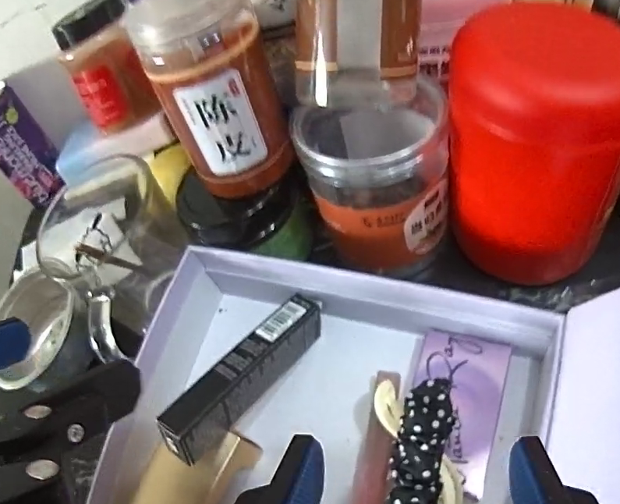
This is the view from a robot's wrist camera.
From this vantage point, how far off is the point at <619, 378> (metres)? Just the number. 0.152
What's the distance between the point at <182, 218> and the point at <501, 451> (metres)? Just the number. 0.228
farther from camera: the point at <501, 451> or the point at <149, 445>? point at <149, 445>
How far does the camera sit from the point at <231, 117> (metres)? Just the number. 0.228
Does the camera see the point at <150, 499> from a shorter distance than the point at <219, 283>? yes
